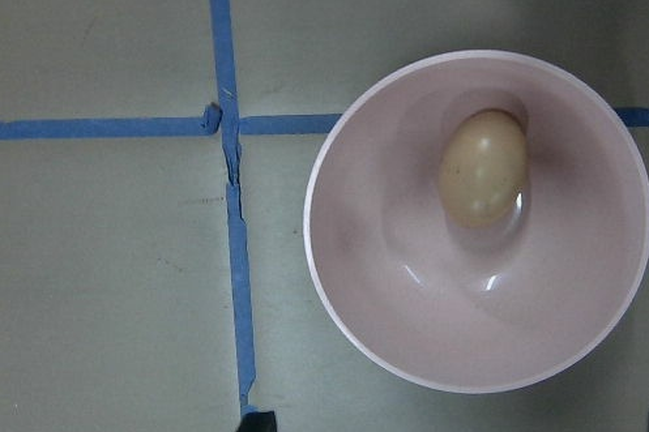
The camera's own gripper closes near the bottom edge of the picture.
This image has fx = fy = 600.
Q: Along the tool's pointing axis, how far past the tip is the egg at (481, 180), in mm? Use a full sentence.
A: In the pointing direction, the distance still to close between the jaws and the egg at (481, 180) is 129mm.
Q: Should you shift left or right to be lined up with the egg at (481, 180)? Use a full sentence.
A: With the gripper as reference, the egg at (481, 180) sits to the right.
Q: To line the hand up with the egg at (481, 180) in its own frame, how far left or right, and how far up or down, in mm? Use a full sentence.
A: The in-plane displacement from the gripper axis to the egg at (481, 180) amounts to 20mm right and 57mm up.
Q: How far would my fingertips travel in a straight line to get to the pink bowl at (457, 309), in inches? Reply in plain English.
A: Straight-line range from the fingertips to the pink bowl at (457, 309): 6.1in.
